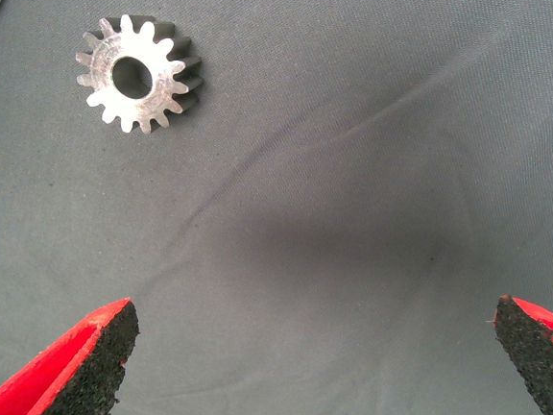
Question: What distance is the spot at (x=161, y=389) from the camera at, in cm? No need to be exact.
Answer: 24 centimetres.

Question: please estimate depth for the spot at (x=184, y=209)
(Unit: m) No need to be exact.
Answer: 0.19 metres.

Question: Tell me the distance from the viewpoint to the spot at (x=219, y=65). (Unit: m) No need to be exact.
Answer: 0.16 metres.

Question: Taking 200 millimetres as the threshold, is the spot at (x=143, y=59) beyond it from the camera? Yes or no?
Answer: No.

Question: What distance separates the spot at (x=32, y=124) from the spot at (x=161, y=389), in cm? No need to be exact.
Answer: 18 centimetres.

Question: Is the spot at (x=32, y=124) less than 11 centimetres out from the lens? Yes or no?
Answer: No.

